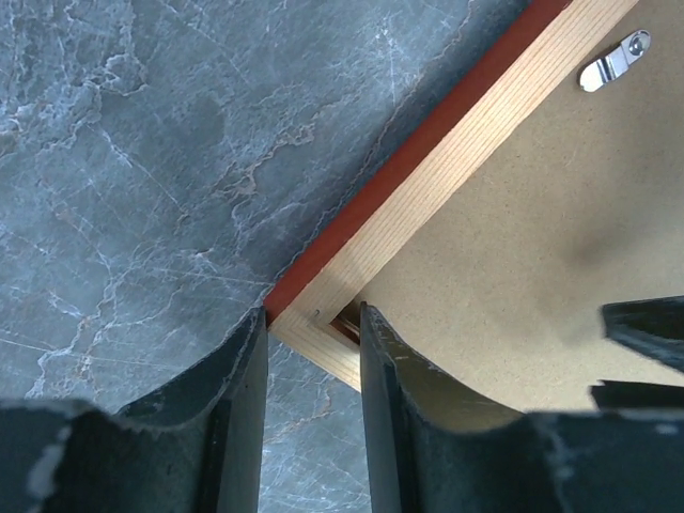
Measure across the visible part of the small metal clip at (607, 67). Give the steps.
Actual size: about 2.5 cm
Edge pixels: (581, 87), (650, 36)
Apparent size = sqrt((650 - 581)^2 + (87 - 36)^2) = 86 px
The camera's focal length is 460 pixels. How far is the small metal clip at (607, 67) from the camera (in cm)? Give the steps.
Depth = focal length * actual size / apparent size = 460 * 2.5 / 86 = 13.4 cm
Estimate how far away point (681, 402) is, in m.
0.143
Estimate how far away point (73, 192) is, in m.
0.135
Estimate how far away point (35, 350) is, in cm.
15.4
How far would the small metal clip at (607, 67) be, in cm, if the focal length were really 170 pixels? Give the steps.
Depth = focal length * actual size / apparent size = 170 * 2.5 / 86 = 4.9 cm
